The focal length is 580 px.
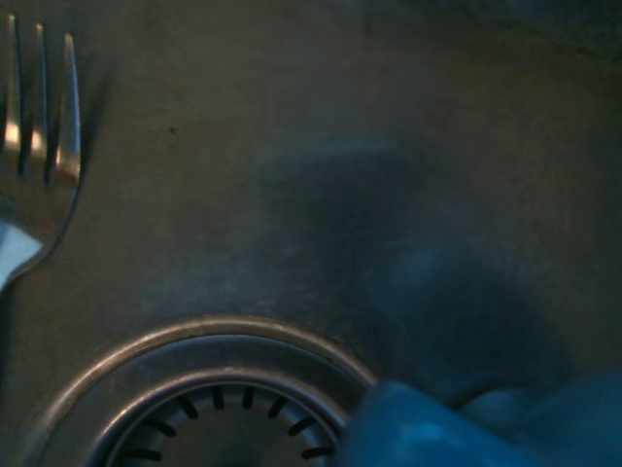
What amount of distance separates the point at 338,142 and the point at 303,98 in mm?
18

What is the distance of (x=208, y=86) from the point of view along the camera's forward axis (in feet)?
0.618

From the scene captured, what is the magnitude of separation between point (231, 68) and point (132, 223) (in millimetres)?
59

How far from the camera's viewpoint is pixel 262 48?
18.9cm

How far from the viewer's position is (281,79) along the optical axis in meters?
0.189

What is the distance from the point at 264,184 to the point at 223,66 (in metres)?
0.040

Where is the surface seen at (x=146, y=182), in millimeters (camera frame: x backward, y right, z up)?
(-187, -55, 17)

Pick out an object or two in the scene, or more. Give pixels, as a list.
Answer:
- mug (486,428)
- drain (224,404)
- fork (39,107)

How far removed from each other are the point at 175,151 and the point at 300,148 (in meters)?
0.040

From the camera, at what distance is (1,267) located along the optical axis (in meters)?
0.183

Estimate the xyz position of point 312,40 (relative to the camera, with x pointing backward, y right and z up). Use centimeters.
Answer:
(-19.0, -0.2, 6.4)

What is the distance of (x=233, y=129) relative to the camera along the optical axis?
18.9 centimetres

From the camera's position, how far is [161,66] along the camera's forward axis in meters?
0.188

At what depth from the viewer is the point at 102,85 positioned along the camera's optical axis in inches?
7.34

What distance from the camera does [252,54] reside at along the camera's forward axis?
0.189m
